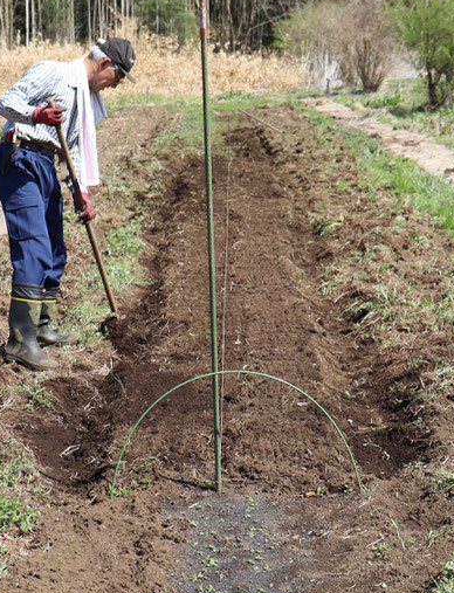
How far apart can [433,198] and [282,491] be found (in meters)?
5.20

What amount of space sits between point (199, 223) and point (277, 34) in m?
19.0

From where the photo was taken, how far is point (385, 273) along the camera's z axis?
669cm

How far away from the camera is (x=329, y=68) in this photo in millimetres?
21889

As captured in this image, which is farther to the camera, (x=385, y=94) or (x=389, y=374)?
(x=385, y=94)

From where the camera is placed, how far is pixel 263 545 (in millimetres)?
3784

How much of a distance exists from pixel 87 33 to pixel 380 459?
98.7ft

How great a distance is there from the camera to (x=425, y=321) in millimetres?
5771

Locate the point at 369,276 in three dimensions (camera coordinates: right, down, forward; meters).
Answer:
(1.08, -0.15, 6.68)

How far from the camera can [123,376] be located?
5.34m

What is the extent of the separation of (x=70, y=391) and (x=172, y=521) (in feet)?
4.95

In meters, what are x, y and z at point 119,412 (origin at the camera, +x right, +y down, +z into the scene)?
(-0.59, 0.65, 4.89)

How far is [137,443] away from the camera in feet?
14.9

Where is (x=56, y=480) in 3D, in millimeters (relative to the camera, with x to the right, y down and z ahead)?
(-829, 896, 4284)

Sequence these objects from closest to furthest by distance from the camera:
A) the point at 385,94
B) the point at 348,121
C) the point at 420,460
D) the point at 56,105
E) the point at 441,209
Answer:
the point at 420,460 → the point at 56,105 → the point at 441,209 → the point at 348,121 → the point at 385,94

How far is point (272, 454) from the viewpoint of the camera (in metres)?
4.48

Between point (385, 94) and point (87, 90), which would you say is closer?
point (87, 90)

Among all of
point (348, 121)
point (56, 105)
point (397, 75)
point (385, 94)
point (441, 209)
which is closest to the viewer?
point (56, 105)

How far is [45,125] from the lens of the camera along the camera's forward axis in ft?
16.7

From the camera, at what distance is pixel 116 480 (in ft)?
13.6

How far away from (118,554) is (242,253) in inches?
161

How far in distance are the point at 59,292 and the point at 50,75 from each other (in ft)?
4.68

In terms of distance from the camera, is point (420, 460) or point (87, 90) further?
point (87, 90)
